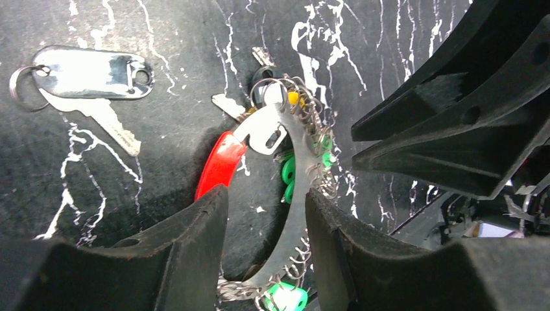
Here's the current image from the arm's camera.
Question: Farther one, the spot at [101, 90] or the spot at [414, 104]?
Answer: the spot at [414, 104]

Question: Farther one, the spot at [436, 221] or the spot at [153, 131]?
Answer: the spot at [436, 221]

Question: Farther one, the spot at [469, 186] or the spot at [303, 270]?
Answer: the spot at [303, 270]

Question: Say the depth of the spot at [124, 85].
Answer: roughly 5.3 in

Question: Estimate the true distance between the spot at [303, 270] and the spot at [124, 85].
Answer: roughly 7.1 in

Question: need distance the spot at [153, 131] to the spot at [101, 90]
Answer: roughly 1.2 in

